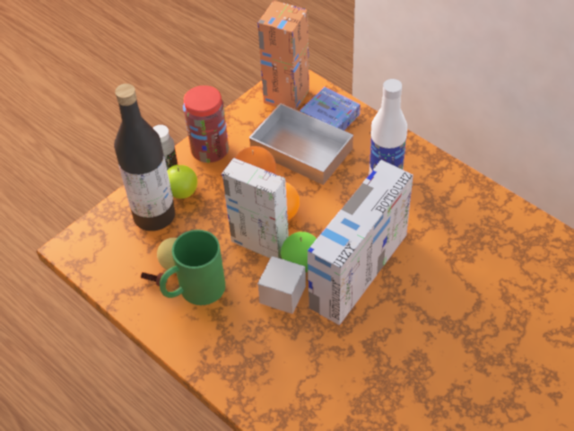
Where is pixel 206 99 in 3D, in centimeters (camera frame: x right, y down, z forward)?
(-14.1, -20.4, 161.3)

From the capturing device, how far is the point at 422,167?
167.8cm

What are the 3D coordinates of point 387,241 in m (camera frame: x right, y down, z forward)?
(0.163, 0.042, 1.495)

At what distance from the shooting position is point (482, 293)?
4.932ft

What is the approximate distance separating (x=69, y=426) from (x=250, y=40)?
5.129 ft

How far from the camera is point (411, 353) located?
143.8 cm

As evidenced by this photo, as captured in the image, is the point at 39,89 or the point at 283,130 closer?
the point at 283,130

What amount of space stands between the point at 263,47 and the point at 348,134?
223mm

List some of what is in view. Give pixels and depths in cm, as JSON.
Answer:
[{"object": "jar", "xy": [205, 124], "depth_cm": 161.7}, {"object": "bottle", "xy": [143, 165], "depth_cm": 147.5}]

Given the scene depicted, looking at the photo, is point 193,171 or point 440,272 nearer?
point 440,272

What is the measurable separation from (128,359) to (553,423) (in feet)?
4.684

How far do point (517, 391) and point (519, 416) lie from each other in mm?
42

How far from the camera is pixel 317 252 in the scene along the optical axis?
4.489 feet

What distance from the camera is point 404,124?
1.541 meters

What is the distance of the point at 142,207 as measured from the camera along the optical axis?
1.557 metres

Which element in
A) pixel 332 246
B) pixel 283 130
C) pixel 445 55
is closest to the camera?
pixel 332 246

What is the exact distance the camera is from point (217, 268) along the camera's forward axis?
4.780 feet

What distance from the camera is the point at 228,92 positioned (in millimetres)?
3161
